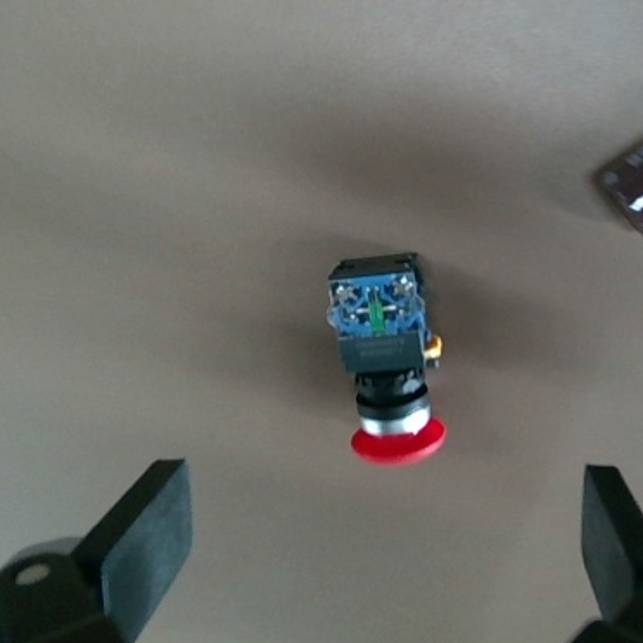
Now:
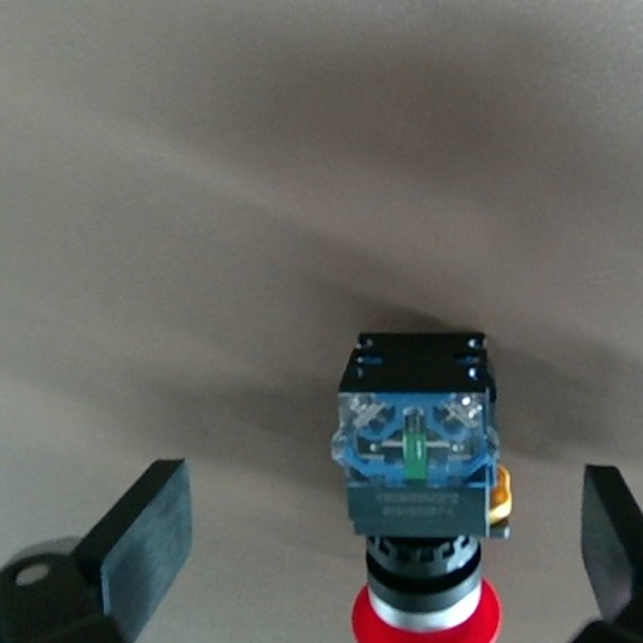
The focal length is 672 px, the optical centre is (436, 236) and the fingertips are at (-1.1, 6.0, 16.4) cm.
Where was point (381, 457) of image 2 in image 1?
[356, 320]
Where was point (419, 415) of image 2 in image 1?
[376, 291]
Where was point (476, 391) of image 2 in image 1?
[407, 271]
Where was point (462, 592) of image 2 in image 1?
[415, 407]
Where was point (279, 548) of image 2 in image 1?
[302, 415]
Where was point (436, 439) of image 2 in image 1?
[388, 305]
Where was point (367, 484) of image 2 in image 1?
[350, 338]
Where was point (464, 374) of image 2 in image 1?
[401, 267]
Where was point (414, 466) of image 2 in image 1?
[376, 324]
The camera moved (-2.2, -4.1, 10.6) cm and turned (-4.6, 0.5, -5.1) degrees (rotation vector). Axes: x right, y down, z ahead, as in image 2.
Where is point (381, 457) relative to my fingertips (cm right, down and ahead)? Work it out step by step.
Match in image 1: (356, 320)
Lens distortion: small
With the camera's turn undone = (356, 320) rotated by (4.6, -0.5, 5.1) degrees = (346, 258)
Parallax in y = 258 - 457 = -199 px
Pixels from centre = 258 - 236 = 22 px
Depth = (focal length × move down - pixels from centre × move ahead) / parallax = (672 × (-4.1) - 22 × 10.6) / (-199) = (-2755.2 - 233.2) / (-199) = -2988.4 / (-199) = 15.0 cm
Right of the camera = (x - centre x) × depth / focal length = (381 - 436) × 15.0 / 672 = -1.2 cm
Down from the camera = (y - centre y) × depth / focal length = (457 - 236) × 15.0 / 672 = 4.9 cm
From the fingertips = (right, down, depth) - fingertips = (-1.2, 4.9, 15.0) - (-1.1, 6.0, 16.4) = (-0.1, -1.1, -1.4) cm
If I closed now, would that point be between the fingertips? maybe
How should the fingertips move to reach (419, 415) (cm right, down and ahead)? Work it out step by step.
Match in image 1: (376, 291)
Lens distortion: small
With the camera's turn undone = (376, 291) rotated by (4.6, -0.5, 5.1) degrees = (368, 231)
Parallax in y = 231 - 415 = -184 px
Pixels from centre = 231 - 236 = -5 px
Depth = (focal length × move down - pixels from centre × move ahead) / parallax = (672 × (-4.1) - (-5) × 10.6) / (-184) = (-2755.2 - (-53)) / (-184) = -2702.2 / (-184) = 14.7 cm
Right of the camera = (x - centre x) × depth / focal length = (419 - 436) × 14.7 / 672 = -0.4 cm
Down from the camera = (y - centre y) × depth / focal length = (415 - 236) × 14.7 / 672 = 3.9 cm
From the fingertips = (right, down, depth) - fingertips = (-0.4, 3.9, 14.7) - (-1.1, 6.0, 16.4) = (0.7, -2.1, -1.7) cm
If I closed now, would that point be between the fingertips? no
